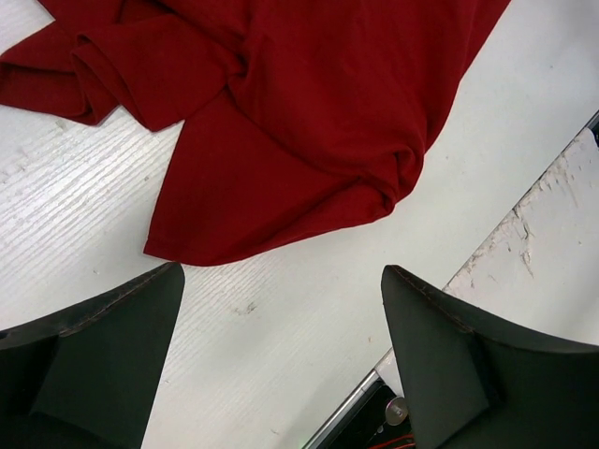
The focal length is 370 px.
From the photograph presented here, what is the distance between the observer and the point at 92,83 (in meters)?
0.24

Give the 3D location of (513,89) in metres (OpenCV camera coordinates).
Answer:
(0.242, -0.157, 0.402)

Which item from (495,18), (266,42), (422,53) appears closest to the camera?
(266,42)

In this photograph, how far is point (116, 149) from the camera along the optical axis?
255mm

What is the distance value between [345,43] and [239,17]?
0.289ft

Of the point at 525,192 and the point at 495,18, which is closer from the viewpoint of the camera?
the point at 495,18

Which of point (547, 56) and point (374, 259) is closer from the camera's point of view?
point (374, 259)

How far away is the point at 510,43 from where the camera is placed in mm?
395

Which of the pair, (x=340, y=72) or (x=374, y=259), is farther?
(x=374, y=259)

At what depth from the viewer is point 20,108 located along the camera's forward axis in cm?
23.1

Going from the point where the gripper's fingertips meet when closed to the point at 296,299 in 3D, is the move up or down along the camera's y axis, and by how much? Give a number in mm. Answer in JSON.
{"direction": "down", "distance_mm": 44}

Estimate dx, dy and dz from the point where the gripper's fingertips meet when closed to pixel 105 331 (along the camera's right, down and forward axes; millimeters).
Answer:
(-42, 8, -59)

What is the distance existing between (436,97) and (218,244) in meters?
0.24

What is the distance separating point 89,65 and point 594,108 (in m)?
0.56

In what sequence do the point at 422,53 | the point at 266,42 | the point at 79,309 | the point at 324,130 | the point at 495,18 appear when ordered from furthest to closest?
the point at 495,18 → the point at 422,53 → the point at 324,130 → the point at 266,42 → the point at 79,309

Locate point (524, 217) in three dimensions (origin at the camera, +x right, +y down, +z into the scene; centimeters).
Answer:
(26.8, -1.5, 42.4)

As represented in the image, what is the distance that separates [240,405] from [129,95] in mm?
256

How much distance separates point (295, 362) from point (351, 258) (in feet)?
0.35

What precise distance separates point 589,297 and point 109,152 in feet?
1.95

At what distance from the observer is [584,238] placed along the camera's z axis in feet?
1.55

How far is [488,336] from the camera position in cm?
7.6

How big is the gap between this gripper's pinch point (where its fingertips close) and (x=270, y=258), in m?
0.16

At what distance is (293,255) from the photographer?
12.42 inches

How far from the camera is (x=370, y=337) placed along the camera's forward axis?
0.35 metres

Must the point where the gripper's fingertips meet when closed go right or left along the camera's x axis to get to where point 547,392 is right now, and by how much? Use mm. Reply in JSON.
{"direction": "right", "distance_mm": 44}

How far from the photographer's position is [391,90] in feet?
1.03

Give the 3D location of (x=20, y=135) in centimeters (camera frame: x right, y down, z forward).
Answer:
(-17.8, -6.1, 23.3)
